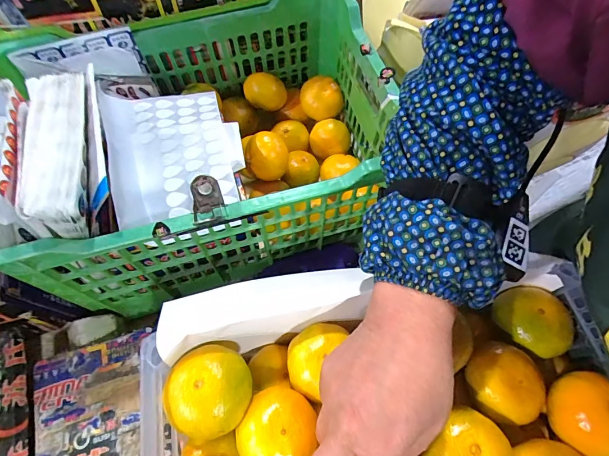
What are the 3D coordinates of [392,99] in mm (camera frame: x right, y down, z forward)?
(102, -148, 414)

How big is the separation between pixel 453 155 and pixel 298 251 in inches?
12.03

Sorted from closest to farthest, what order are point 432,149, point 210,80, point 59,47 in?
1. point 432,149
2. point 59,47
3. point 210,80

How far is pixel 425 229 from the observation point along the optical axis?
23.4 cm

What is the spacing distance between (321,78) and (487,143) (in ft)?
1.204

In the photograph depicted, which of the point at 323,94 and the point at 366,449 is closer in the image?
the point at 366,449

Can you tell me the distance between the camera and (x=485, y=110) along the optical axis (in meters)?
0.243

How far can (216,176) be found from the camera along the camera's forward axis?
1.424ft

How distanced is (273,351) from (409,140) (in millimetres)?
237

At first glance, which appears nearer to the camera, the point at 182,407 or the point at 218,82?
the point at 182,407

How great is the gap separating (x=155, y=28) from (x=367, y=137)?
13.51 inches

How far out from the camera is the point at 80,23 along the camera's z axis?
50.0cm

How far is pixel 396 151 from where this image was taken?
0.952ft

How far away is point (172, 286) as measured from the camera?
1.666ft

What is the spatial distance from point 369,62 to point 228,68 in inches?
9.24

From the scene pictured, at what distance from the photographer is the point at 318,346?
315 millimetres

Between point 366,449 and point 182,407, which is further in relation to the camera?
point 182,407

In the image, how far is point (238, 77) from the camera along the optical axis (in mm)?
588

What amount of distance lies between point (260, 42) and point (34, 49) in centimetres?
30.7

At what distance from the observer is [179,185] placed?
430mm

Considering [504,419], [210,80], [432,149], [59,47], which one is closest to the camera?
[432,149]

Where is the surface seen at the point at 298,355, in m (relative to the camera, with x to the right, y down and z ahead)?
(-0.006, 0.112, 0.316)

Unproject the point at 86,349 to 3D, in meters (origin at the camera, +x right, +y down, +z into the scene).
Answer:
(-0.275, 0.153, 0.453)
